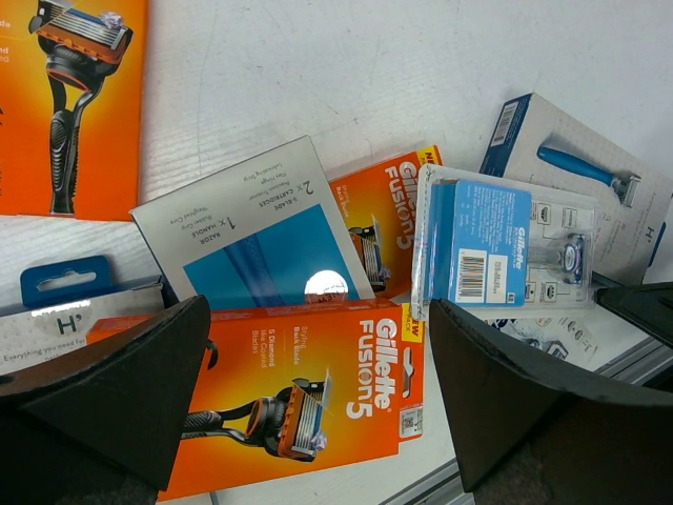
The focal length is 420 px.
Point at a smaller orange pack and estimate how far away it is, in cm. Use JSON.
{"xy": [374, 197], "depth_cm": 30.6}
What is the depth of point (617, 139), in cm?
40.4
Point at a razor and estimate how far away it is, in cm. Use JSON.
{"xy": [85, 46], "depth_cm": 24.2}
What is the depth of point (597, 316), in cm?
41.7
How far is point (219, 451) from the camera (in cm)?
23.1
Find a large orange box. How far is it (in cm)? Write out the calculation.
Pixel: (307, 388)
Endpoints: (283, 308), (296, 473)
Span in the image = sqrt((296 - 283)**2 + (473 - 308)**2) = 166 px
True span ~ 10.1 cm
Distance = focal length * true span / span in the image = 420 * 10.1 / 166 = 25.6 cm
